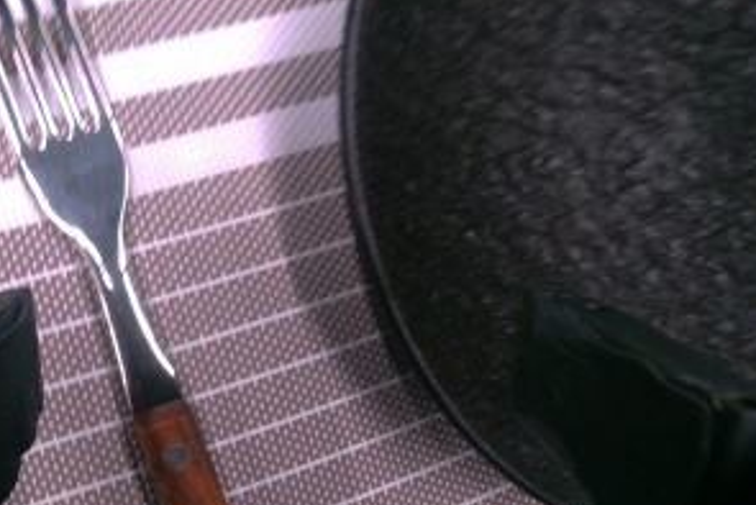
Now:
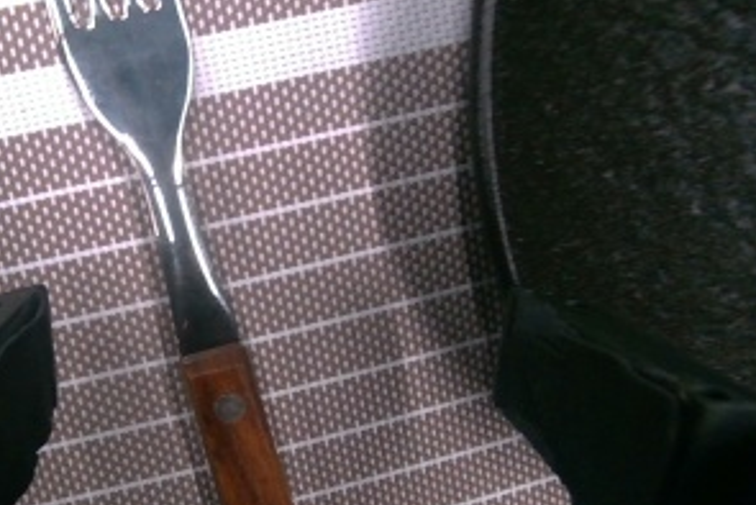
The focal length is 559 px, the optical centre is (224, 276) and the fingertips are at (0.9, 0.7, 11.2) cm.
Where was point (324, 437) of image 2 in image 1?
[267, 479]
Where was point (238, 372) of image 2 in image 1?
[182, 423]
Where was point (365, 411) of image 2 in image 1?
[301, 453]
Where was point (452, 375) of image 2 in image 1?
[373, 414]
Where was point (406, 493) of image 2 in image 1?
out of view
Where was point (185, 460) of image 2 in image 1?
out of view
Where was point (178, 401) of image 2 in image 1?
[134, 456]
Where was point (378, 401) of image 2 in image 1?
[311, 442]
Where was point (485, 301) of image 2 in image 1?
[393, 346]
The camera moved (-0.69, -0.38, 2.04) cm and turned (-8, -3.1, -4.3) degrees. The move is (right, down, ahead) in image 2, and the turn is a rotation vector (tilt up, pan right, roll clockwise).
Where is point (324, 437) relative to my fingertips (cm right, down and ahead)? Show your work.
Match in image 1: (267, 479)
Lens distortion: small
With the camera's turn undone = (267, 479) rotated by (8, 3.1, 4.3) degrees = (283, 399)
Shift in x = 283 − 324 = -41 px
Pixels from centre = 283 − 224 = 59 px
Depth = (focal length × move right − pixels from centre × move ahead) / shift = (559 × (-0.69) − 59 × 2.04) / (-41) = (-385.71 − 120.36) / (-41) = -506.07 / (-41) = 12.3 cm
Right of the camera = (x − centre x) × depth / focal length = (324 − 224) × 12.3 / 559 = 2.2 cm
Down from the camera = (y − centre y) × depth / focal length = (437 − 276) × 12.3 / 559 = 3.5 cm
From the fingertips = (right, down, depth) − fingertips = (2.2, 3.5, 12.3) − (0.9, 0.7, 11.2) = (1.3, 2.8, 1.1) cm
Would the fingertips close on that exact spot? no
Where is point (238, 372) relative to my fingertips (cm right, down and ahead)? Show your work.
Match in image 1: (182, 423)
Lens distortion: small
With the camera's turn undone = (182, 423) rotated by (8, 3.1, 4.3) degrees = (205, 339)
Shift in x = 205 − 238 = -33 px
Pixels from centre = 205 − 224 = -19 px
Depth = (focal length × move right − pixels from centre × move ahead) / shift = (559 × (-0.69) − (-19) × 2.04) / (-33) = (-385.71 − (-38.76)) / (-33) = -346.95 / (-33) = 10.5 cm
Right of the camera = (x − centre x) × depth / focal length = (238 − 224) × 10.5 / 559 = 0.3 cm
Down from the camera = (y − centre y) × depth / focal length = (372 − 276) × 10.5 / 559 = 1.8 cm
From the fingertips = (right, down, depth) − fingertips = (0.3, 1.8, 10.5) − (0.9, 0.7, 11.2) = (-0.6, 1.1, -0.7) cm
Would the fingertips close on that exact spot? yes
